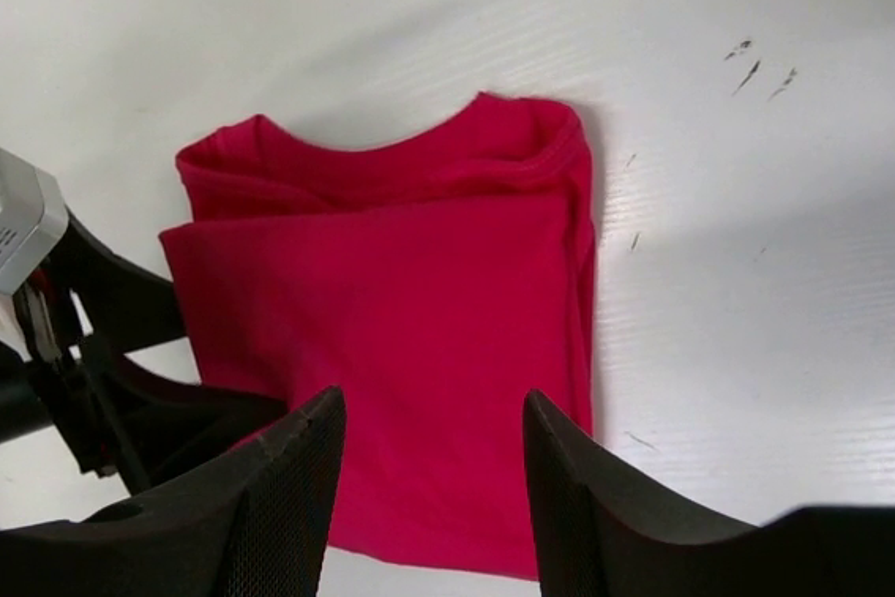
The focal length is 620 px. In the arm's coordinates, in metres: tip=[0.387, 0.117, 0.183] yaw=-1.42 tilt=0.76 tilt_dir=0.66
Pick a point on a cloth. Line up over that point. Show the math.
Cloth: pixel (412, 274)
Going straight down, the gripper lands at: (590, 295)
Offset right in the picture ~ -0.085 m
Offset up in the picture ~ 0.007 m
Picture right, in the arm's axes = (cos(yaw), sin(yaw)) = (cos(-1.42), sin(-1.42)) = (0.150, -0.989)
Picture up, in the arm's axes = (-sin(yaw), cos(yaw)) = (0.989, 0.150)
Move = offset right * picture right + offset up * picture up = -0.085 * (0.150, -0.989) + 0.007 * (0.989, 0.150) = (-0.006, 0.085) m
Target = tip + move = (0.387, 0.117) + (-0.006, 0.085) = (0.381, 0.202) m
Distance to move = sqrt((-0.006)**2 + 0.085**2) = 0.085 m
Already lined up (within 0.02 m)? 0.085 >= 0.02, so no
